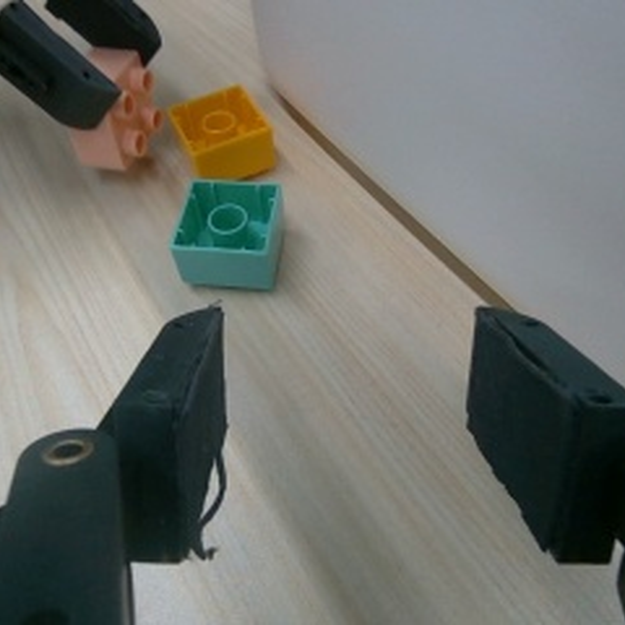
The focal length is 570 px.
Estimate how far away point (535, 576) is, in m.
0.141
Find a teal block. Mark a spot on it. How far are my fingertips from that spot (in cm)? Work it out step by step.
Where the fingertips would meet: pixel (343, 345), depth: about 11.2 cm
Teal block: pixel (227, 233), depth: about 18.2 cm
Ahead = object depth - fingertip depth = 18.2 - 11.2 = 7.0 cm
Right of the fingertips: about -3.2 cm
Down from the fingertips: about -3.2 cm
Distance = sqrt(ahead^2 + right^2 + down^2) = sqrt(7.0^2 + (-3.2)^2 + (-3.2)^2) = 8.3 cm
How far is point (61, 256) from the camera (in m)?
0.210
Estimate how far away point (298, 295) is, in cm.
19.4
